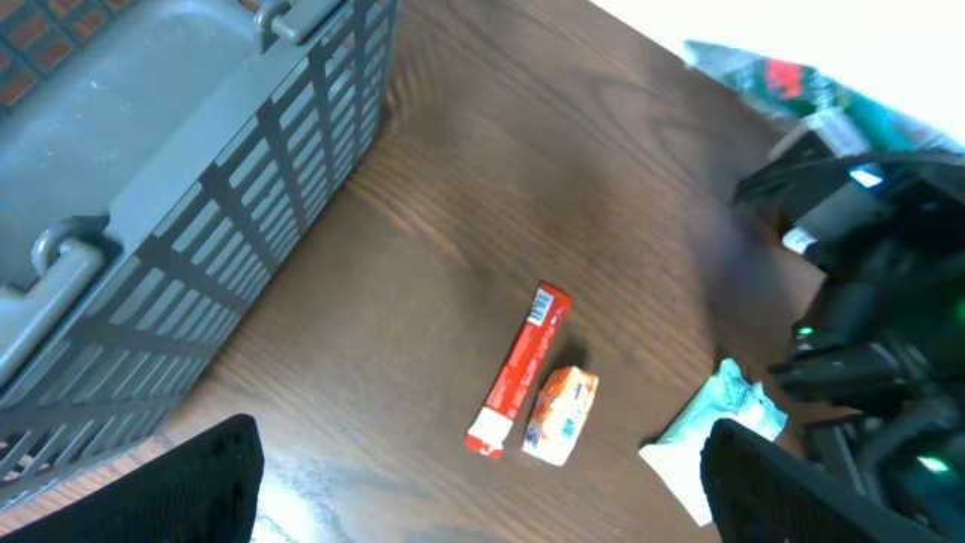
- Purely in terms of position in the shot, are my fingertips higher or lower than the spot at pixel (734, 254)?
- lower
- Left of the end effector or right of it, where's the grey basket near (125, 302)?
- left
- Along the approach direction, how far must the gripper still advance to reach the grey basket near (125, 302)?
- approximately 4.1 in
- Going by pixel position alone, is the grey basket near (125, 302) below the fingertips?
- no
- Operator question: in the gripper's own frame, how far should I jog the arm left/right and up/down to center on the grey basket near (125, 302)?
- left 5.9 in and down 1.1 in
